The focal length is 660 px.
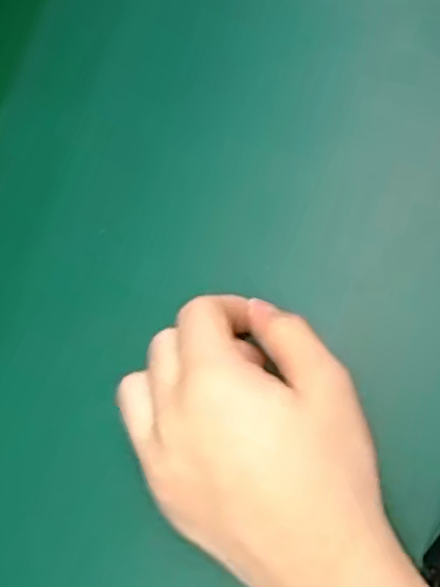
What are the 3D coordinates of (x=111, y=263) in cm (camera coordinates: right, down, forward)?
(-7.8, -2.5, 51.5)

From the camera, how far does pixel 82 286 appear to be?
0.515 m

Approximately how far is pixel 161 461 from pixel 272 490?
1.82 inches

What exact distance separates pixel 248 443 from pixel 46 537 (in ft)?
0.898

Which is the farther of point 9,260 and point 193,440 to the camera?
point 9,260

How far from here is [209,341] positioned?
261mm

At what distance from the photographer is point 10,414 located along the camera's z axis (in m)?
0.500

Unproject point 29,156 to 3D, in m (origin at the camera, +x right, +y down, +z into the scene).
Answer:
(-0.134, -0.100, 0.494)

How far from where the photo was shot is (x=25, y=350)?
51.0 centimetres

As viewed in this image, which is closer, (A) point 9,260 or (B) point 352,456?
(B) point 352,456

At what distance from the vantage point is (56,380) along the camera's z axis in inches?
20.00

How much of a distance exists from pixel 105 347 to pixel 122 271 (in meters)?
0.056

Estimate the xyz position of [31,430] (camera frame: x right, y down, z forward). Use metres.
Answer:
(-0.123, 0.089, 0.498)

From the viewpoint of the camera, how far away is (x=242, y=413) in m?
0.244

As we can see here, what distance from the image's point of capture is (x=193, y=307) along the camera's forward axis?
27.7 cm

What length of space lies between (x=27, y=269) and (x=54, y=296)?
1.08 inches

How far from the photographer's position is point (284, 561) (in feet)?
0.781

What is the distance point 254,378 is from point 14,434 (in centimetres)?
29.2

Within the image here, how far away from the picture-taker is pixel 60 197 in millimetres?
504
